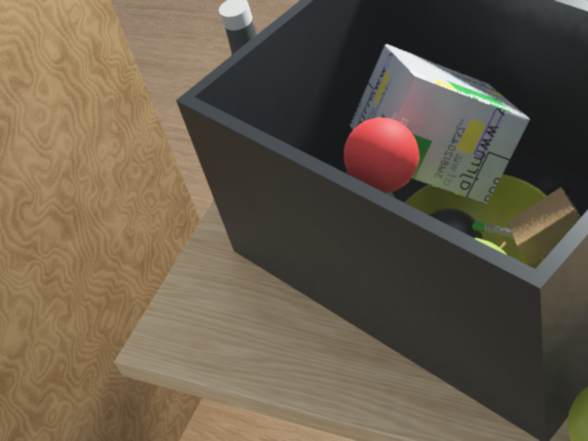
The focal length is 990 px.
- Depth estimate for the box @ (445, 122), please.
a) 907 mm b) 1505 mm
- a
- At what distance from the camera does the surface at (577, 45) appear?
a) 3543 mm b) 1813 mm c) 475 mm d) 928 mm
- d
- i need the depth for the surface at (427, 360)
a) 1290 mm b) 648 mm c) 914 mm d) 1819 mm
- c
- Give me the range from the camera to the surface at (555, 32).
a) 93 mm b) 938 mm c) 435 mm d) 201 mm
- b
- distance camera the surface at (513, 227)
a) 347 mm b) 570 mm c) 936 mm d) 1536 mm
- c
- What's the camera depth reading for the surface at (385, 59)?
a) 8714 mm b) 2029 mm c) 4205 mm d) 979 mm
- d
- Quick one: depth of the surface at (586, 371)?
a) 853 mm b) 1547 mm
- a
